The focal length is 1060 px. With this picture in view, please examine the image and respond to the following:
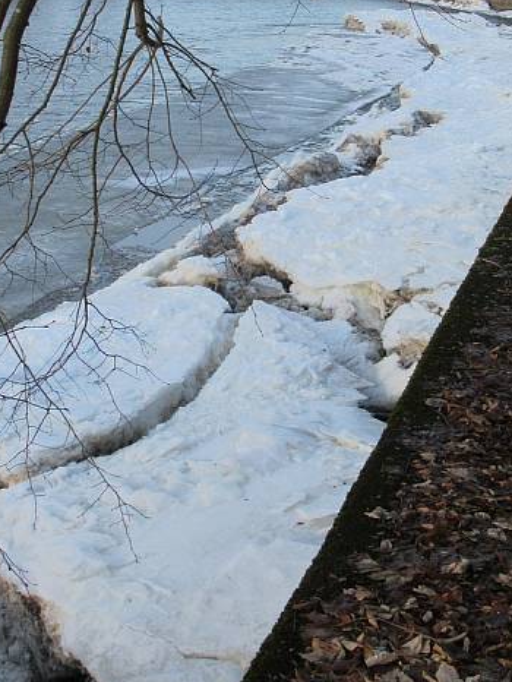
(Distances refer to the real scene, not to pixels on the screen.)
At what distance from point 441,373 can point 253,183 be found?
1159 cm

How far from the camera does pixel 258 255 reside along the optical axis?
1038 cm

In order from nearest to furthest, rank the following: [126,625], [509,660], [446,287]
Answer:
[509,660]
[126,625]
[446,287]

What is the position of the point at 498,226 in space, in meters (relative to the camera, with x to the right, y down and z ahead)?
(1.71, -0.81, 7.43)

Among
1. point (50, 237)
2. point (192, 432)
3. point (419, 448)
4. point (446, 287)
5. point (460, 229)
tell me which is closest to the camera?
point (419, 448)

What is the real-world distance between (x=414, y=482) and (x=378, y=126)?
1569cm

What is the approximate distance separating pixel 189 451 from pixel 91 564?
1267mm

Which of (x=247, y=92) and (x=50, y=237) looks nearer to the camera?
(x=50, y=237)

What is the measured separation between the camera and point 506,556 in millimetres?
3417

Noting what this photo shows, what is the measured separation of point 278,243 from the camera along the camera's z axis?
1053cm

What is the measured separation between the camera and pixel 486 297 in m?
5.83

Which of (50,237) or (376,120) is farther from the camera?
(376,120)

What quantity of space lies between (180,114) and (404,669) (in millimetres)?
17856

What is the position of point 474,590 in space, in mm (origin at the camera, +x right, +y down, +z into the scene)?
(656, 744, 3246)

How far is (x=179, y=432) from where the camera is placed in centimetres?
669

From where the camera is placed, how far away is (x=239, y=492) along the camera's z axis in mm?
5872

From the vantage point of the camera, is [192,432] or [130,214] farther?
[130,214]

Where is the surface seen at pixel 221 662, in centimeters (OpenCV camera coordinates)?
(-15, 136, 465)

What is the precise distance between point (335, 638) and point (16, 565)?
8.84 ft

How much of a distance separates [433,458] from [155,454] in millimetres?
2704

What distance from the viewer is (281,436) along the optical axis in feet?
21.0

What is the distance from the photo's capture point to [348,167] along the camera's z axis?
51.0 feet

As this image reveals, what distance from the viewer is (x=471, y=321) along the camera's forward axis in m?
5.45
